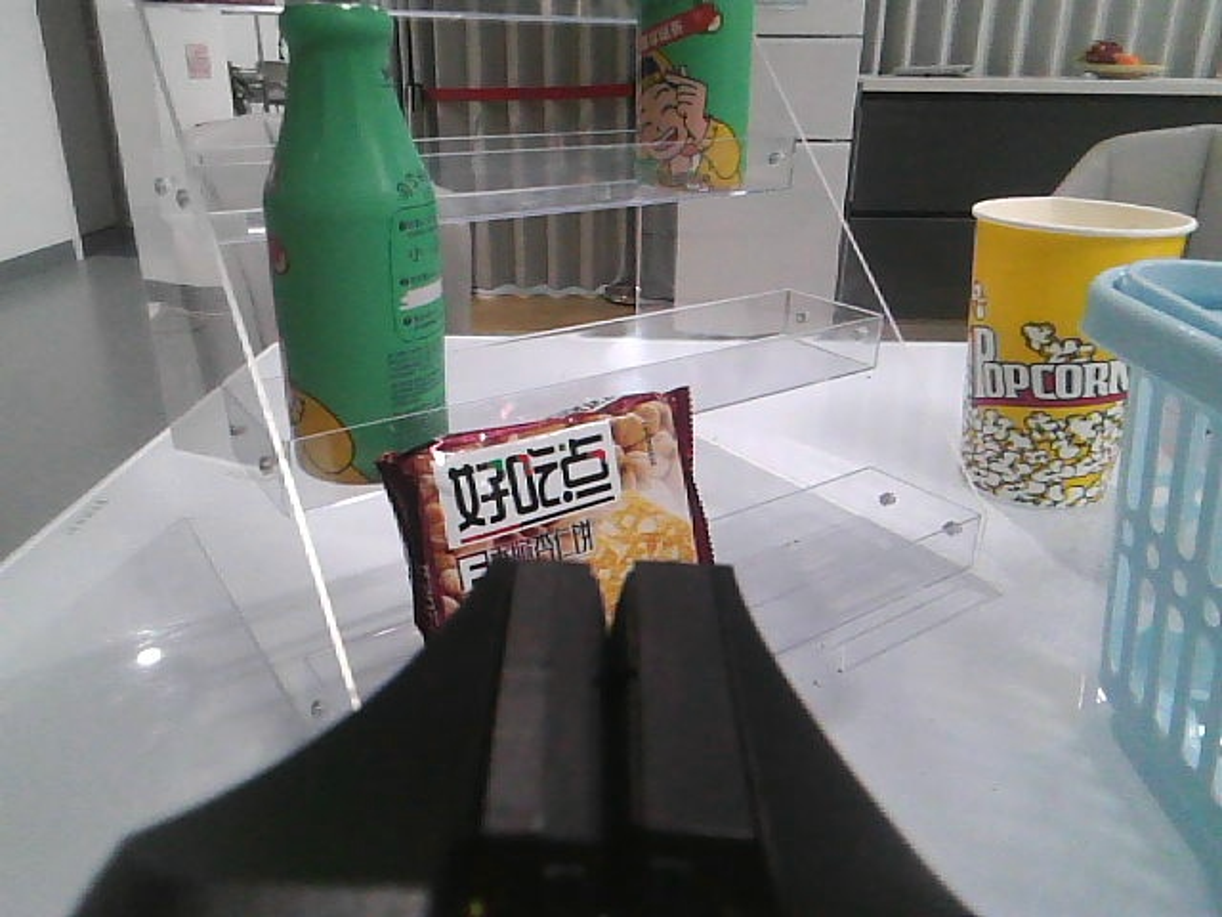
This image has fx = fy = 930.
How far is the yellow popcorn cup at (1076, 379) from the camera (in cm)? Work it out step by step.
Real size ~ 19.1 cm
Opposite edges: (1071, 505), (1085, 201)
Apparent size = sqrt((1085 - 1071)**2 + (505 - 201)**2) = 304 px
Depth = focal length * real size / apparent size = 930 * 19.1 / 304 = 58.4 cm
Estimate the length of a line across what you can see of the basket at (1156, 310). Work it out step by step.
Real size ~ 20.3 cm
Opposite edges: (1153, 262), (1153, 789)
Apparent size = 789 - 262 = 527 px
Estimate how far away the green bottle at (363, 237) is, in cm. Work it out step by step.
Real size ~ 6.2 cm
Opposite edges: (270, 247), (435, 230)
Apparent size = sqrt((435 - 270)**2 + (247 - 230)**2) = 166 px
Depth = focal length * real size / apparent size = 930 * 6.2 / 166 = 34.7 cm
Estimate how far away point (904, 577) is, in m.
0.513
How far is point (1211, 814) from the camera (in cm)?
32.4
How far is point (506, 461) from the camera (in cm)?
36.2
